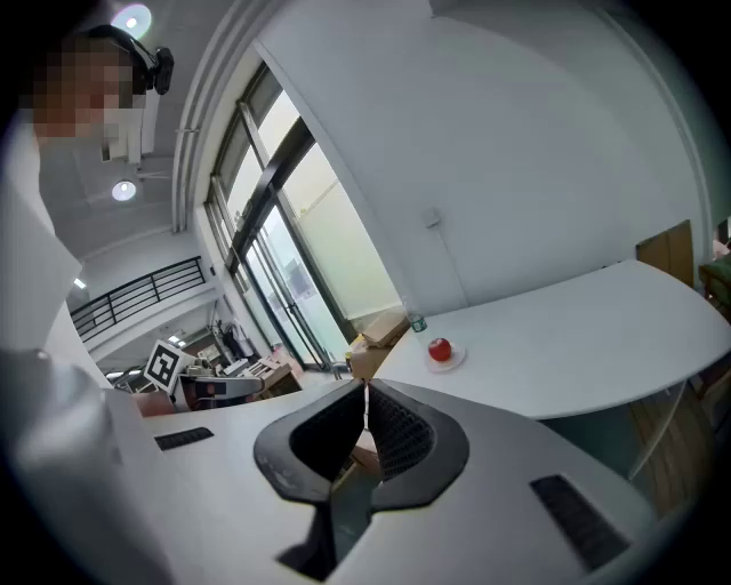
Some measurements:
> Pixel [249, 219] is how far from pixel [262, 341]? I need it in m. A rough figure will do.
About 2.23 metres
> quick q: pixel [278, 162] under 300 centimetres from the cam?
Yes
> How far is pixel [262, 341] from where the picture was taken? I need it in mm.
About 2983 millimetres
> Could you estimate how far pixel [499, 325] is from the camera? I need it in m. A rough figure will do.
About 0.51 metres
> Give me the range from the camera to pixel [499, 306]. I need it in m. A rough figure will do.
About 0.60 metres
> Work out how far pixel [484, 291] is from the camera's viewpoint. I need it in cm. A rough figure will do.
About 79 centimetres
